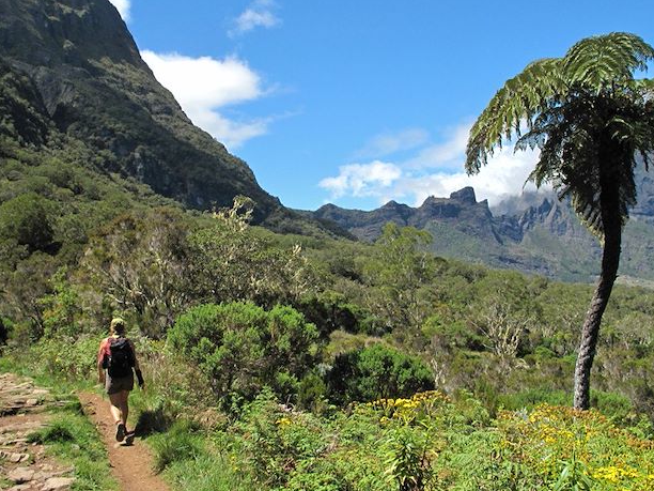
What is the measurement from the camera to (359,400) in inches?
414

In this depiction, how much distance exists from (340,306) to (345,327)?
2081 mm

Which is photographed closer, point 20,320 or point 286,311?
point 286,311

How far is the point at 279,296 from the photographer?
20.3 m

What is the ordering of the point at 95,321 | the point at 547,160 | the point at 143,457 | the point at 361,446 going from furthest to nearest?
the point at 95,321 → the point at 547,160 → the point at 143,457 → the point at 361,446

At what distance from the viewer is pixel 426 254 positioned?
37.2m

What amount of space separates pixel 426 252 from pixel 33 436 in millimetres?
32676

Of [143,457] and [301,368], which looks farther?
[301,368]

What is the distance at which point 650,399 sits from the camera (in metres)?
14.1

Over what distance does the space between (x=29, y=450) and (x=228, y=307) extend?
12.2ft

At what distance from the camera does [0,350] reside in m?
16.0

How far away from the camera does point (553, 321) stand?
5555 cm

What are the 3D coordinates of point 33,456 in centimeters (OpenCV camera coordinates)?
(-340, 244, 615)

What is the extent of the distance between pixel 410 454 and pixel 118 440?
5.07 m

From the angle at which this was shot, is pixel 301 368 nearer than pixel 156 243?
Yes

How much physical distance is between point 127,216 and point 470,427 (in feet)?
50.6

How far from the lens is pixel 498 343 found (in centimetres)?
3480

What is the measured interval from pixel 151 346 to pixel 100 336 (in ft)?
9.94

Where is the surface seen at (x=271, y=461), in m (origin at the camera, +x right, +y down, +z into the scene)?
(-0.55, 2.14, 5.30)

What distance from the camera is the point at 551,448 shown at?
3524 millimetres

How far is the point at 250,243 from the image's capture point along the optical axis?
1868 centimetres

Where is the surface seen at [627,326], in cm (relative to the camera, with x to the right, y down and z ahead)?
(3060, 825, 5459)

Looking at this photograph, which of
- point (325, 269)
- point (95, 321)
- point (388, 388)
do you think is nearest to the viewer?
point (388, 388)
